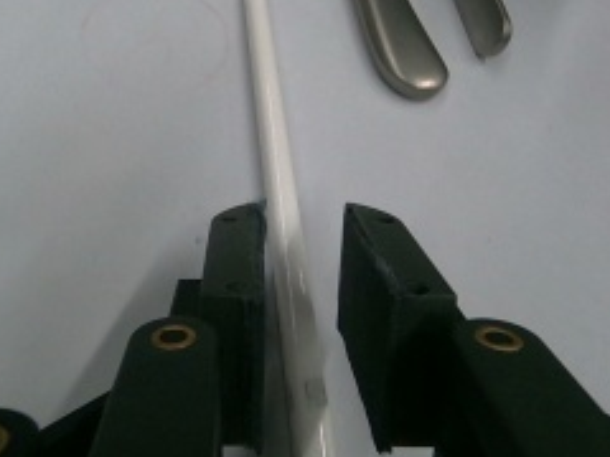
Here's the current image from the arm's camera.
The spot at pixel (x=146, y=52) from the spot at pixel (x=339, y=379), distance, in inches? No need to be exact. 4 in
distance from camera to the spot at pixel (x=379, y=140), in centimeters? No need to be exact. 14 cm
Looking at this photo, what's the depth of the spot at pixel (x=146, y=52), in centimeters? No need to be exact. 14 cm
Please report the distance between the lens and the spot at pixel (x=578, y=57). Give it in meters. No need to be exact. 0.17 m
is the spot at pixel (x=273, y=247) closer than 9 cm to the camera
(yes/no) no
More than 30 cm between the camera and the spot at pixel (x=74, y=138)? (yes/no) no
